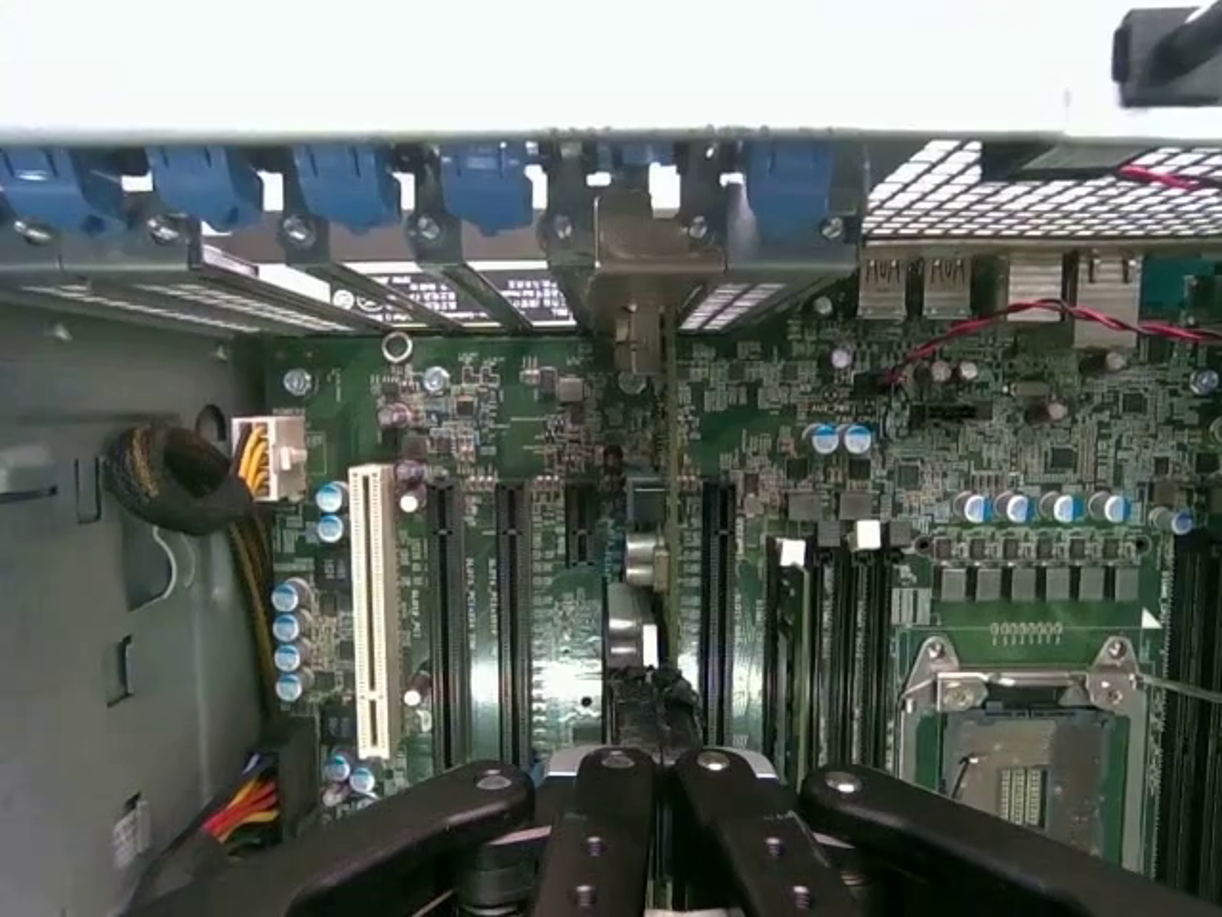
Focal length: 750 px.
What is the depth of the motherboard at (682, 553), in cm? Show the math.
True span ≈ 28.4 cm
Endpoints: (276, 526), (1209, 590)
Span in pixels = sqrt((1209 - 276)^2 + (590 - 526)^2) = 935 px
Distance from the camera = focal length * true span / span in pixels = 750 * 28.4 / 935 = 22.8 cm
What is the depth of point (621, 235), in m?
0.113
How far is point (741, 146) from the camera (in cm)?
10.3
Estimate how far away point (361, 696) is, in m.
0.218
